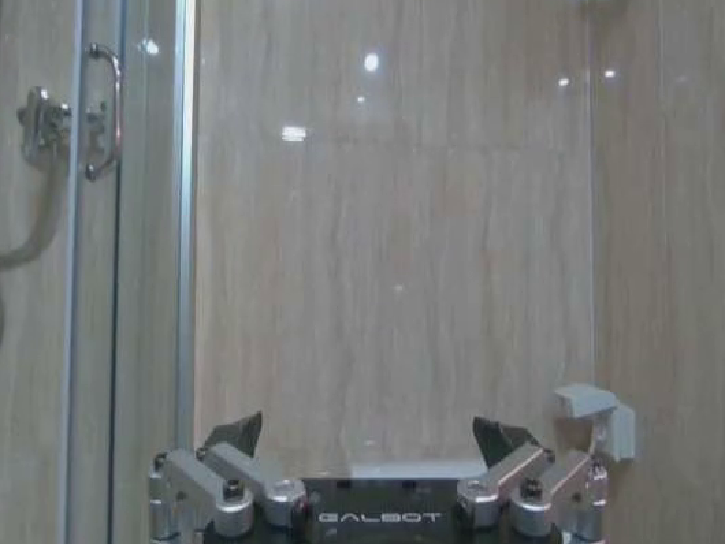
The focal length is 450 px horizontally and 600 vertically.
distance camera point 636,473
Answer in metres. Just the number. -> 1.028
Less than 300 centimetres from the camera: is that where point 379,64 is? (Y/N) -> Y
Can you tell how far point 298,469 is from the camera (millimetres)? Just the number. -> 993
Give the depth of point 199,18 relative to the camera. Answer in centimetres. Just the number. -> 109.1
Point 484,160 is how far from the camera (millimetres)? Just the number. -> 1166
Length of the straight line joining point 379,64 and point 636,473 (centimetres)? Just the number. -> 95.9
